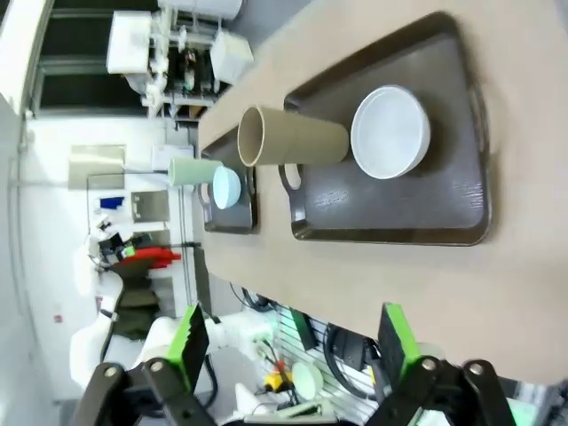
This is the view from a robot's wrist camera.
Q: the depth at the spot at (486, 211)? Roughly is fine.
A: about 0.3 m
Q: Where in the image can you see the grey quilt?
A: not found
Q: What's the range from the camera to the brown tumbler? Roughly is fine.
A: about 0.4 m
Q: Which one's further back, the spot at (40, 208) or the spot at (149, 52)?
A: the spot at (40, 208)
